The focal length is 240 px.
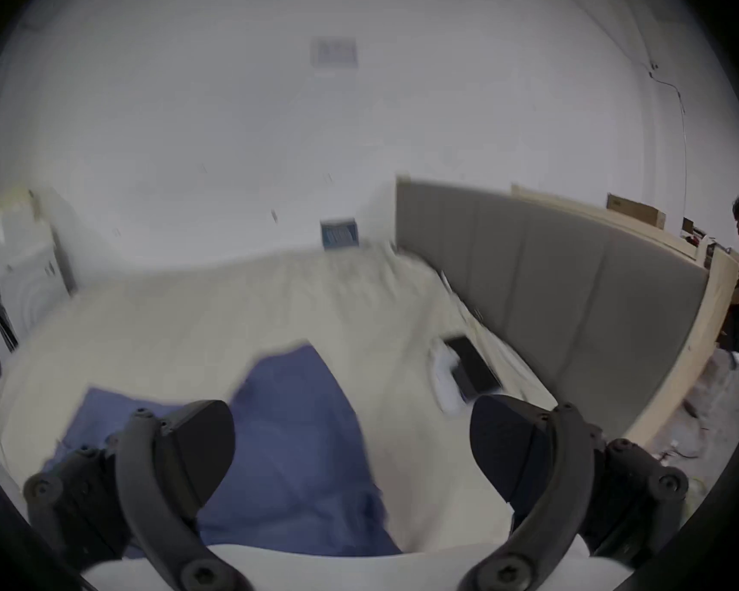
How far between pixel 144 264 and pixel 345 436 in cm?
140.4

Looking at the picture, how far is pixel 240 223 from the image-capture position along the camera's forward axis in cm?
103.9

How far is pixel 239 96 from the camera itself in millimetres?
755

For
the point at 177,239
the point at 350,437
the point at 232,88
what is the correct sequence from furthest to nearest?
1. the point at 177,239
2. the point at 232,88
3. the point at 350,437

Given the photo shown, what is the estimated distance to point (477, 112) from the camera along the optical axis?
3.391 ft

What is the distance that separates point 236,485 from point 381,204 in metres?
1.205

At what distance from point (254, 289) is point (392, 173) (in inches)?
33.34

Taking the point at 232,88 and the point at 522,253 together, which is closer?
the point at 522,253

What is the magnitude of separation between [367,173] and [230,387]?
3.477ft

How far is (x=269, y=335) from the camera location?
21.87 inches

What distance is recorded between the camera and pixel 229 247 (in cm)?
106.9

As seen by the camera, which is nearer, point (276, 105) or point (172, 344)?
point (172, 344)

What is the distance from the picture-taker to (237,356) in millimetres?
485

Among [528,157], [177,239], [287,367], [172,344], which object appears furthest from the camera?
[528,157]

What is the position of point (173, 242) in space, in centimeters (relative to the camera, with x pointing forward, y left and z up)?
(97.0, 100.8, 26.2)

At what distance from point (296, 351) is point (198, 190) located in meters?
0.988

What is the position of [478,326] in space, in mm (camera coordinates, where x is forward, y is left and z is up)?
(509, -241, -70)

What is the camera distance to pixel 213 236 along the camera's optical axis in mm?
1025

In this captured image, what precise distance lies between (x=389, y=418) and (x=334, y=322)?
0.290m

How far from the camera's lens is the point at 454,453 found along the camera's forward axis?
301 mm

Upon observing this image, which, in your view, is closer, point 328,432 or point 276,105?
point 328,432

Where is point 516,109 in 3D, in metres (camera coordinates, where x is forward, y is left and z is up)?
(1.054, -0.947, 1.147)

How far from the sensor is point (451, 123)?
104.4cm
